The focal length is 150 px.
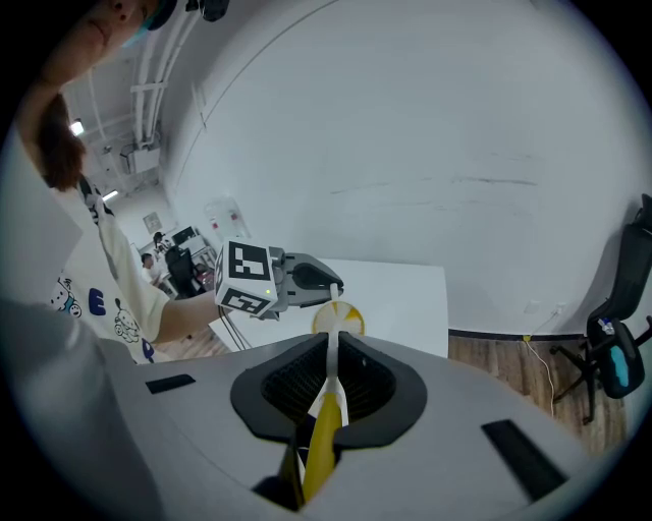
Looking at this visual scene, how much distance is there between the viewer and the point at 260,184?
103.6 cm

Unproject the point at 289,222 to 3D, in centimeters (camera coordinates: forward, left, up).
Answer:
(110.6, 31.2, 27.5)

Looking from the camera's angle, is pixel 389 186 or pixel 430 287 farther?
pixel 389 186

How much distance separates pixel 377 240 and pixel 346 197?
29.2 centimetres

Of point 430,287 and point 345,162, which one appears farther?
point 345,162

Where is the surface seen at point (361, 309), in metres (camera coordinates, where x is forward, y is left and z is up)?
(0.487, -0.095, -0.166)

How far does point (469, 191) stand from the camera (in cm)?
49.5

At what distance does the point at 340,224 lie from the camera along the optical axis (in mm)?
909

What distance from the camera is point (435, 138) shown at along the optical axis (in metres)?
0.455

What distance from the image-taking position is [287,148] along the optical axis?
0.776 m

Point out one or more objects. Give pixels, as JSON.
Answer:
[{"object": "cup", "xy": [337, 320]}]

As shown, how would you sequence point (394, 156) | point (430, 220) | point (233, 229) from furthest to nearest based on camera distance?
1. point (233, 229)
2. point (430, 220)
3. point (394, 156)

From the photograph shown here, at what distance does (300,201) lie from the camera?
3.143ft

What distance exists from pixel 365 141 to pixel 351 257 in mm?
671

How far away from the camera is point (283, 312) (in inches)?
21.12

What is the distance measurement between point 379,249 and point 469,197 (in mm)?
528

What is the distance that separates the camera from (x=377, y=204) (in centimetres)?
73.9

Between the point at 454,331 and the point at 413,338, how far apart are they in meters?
0.969
